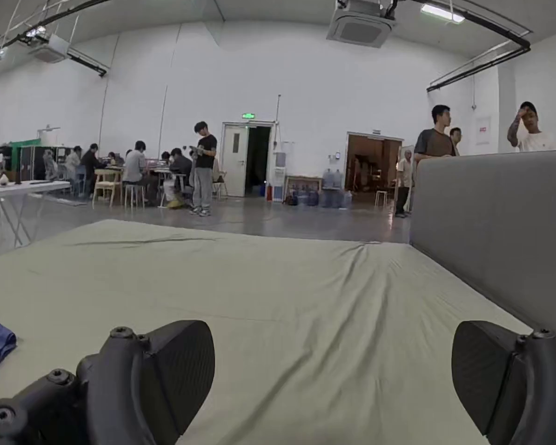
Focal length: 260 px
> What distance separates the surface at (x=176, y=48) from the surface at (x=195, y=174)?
~5.24m
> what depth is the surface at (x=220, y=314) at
The depth is 0.67m.
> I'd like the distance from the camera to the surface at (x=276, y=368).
It's roughly 0.48m from the lens.
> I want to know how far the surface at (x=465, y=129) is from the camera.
Close to 6.36m.
